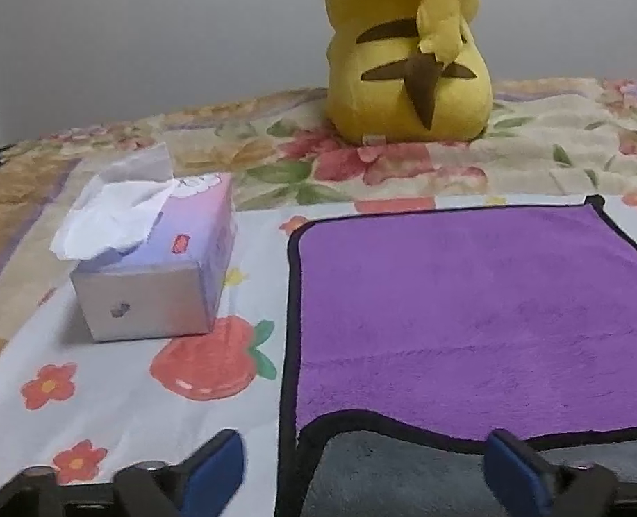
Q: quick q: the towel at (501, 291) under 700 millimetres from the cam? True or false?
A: True
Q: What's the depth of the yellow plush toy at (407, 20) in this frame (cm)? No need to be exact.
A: 63 centimetres
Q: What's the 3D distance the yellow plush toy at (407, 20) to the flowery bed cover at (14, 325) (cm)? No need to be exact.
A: 58 centimetres
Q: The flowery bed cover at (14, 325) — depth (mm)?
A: 386 millimetres
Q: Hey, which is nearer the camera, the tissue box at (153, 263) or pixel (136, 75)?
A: The tissue box at (153, 263)
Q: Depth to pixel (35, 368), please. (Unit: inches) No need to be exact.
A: 13 inches
